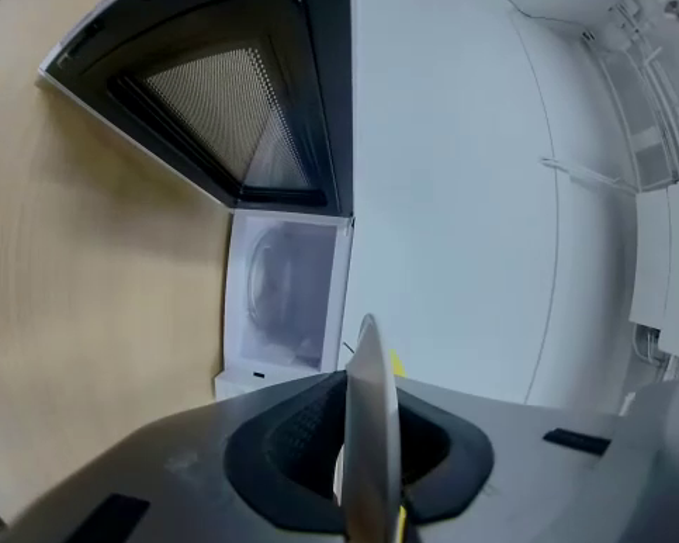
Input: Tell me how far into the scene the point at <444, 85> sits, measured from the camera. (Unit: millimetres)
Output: Approximately 773 millimetres.
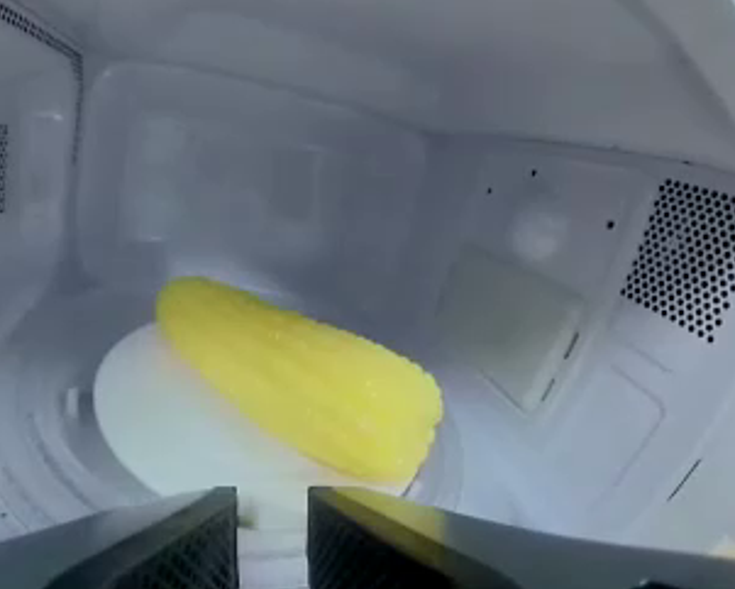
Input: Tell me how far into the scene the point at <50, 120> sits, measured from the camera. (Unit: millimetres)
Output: Approximately 151 millimetres.
